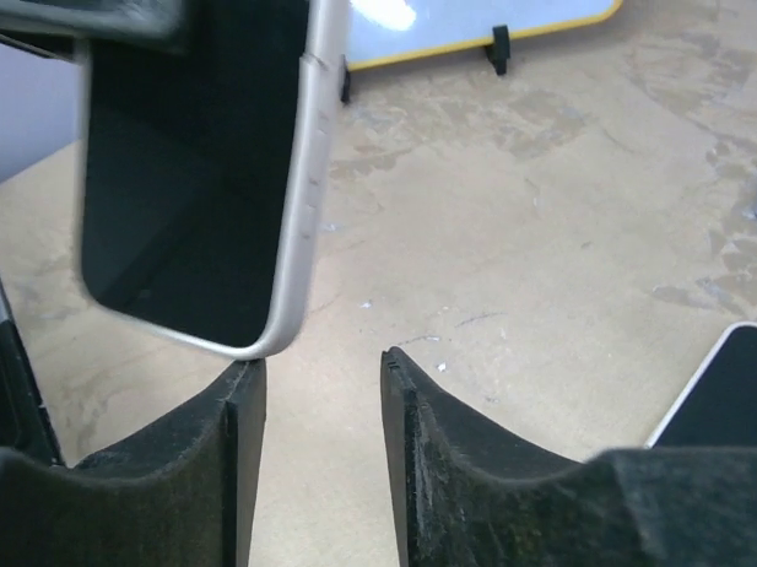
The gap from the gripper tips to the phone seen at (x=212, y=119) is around 6.8 centimetres.
